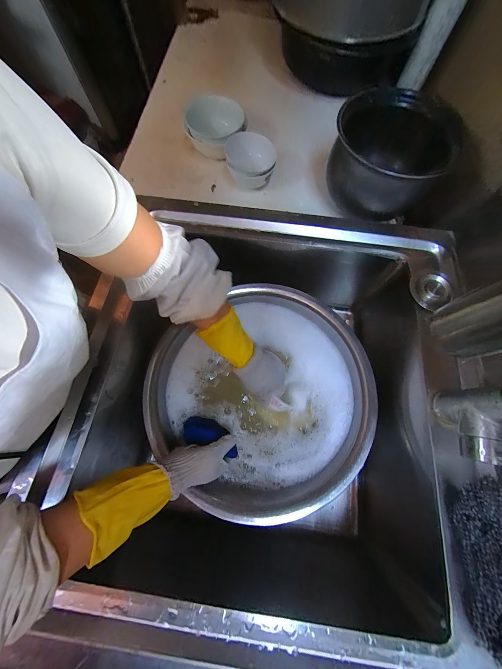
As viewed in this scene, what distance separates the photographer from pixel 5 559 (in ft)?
0.646

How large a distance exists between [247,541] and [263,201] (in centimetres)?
72.7

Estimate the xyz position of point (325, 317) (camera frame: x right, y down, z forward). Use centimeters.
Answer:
(17.1, -3.8, 53.0)

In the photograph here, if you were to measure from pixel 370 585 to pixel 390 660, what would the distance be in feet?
0.339

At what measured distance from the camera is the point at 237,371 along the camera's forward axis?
457 mm

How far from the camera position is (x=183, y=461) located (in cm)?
35.4

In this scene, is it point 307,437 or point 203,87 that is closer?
point 307,437

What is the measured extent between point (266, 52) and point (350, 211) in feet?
2.245

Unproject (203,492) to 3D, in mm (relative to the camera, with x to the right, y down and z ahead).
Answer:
(-86, 283, 414)

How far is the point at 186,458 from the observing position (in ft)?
1.176

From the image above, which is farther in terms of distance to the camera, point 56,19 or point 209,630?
point 56,19

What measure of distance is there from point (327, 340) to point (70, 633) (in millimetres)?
568

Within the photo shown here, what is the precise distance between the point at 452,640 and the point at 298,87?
121.7 centimetres

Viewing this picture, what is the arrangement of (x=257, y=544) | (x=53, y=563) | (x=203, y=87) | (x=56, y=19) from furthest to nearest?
(x=56, y=19) → (x=203, y=87) → (x=257, y=544) → (x=53, y=563)

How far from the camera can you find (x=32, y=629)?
0.844 ft

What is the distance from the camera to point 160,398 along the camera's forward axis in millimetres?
482

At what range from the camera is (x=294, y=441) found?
497 mm

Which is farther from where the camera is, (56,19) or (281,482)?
(56,19)

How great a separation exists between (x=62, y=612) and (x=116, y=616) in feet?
0.208

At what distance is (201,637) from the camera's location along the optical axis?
26.6cm

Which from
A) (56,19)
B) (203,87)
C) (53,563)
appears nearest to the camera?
(53,563)

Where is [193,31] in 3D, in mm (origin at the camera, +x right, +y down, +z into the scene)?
(-192, -1008, 772)

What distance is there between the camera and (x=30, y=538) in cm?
22.3
